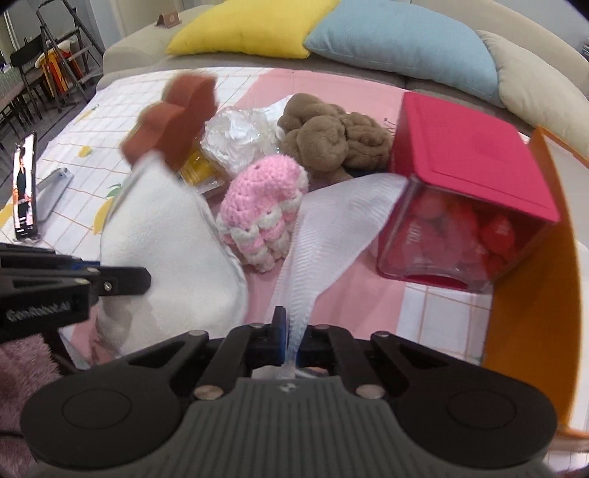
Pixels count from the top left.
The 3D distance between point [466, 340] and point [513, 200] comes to 5 inches.
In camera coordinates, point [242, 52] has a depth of 21 inches.
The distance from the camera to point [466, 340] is 8 inches.
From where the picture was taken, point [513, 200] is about 5 inches away.
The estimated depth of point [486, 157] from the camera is 6 inches.
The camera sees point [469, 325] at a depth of 8 inches.
